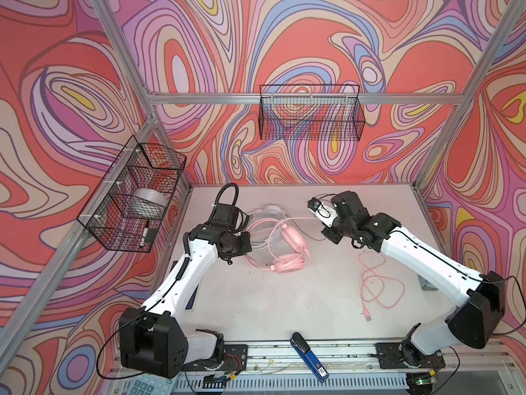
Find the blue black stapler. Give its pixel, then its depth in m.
(317, 367), 0.693 m
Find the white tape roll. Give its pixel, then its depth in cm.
(143, 202), 71.1 cm
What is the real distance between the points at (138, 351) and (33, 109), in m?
0.557
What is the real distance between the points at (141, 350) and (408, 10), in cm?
112.1
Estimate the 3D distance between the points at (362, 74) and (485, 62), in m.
0.409
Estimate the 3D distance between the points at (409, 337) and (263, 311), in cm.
46.0
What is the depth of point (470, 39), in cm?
81.0
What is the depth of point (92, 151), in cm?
68.2
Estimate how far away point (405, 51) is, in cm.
84.2
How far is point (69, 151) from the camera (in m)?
0.610
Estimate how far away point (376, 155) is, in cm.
116.5
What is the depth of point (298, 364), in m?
0.736
